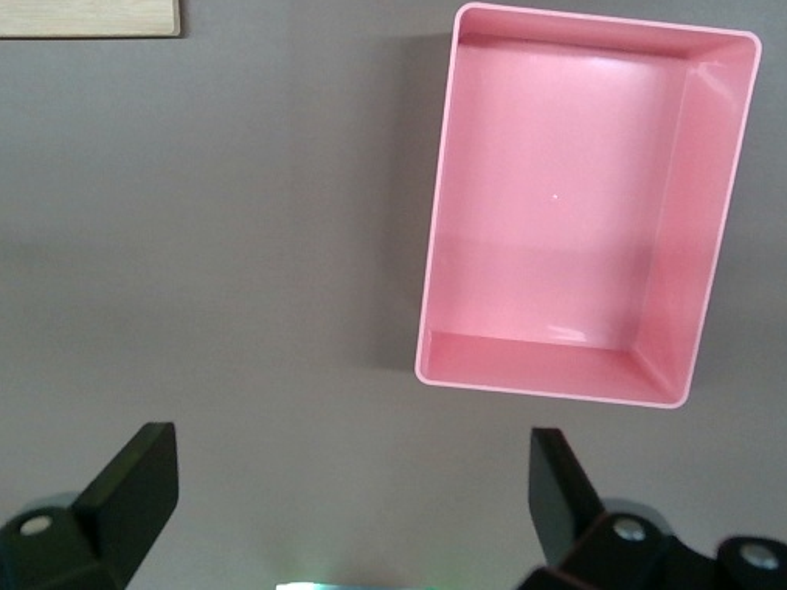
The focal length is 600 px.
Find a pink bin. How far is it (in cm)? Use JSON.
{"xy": [592, 128], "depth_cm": 57.8}
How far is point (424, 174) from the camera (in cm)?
59.2
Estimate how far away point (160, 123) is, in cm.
59.0
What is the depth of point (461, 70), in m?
0.571
